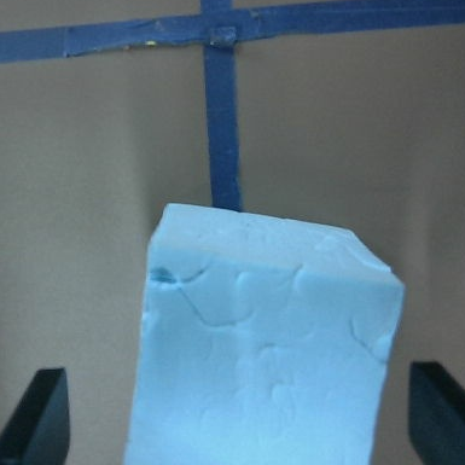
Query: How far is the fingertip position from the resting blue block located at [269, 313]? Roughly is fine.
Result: Approx. 4 centimetres.
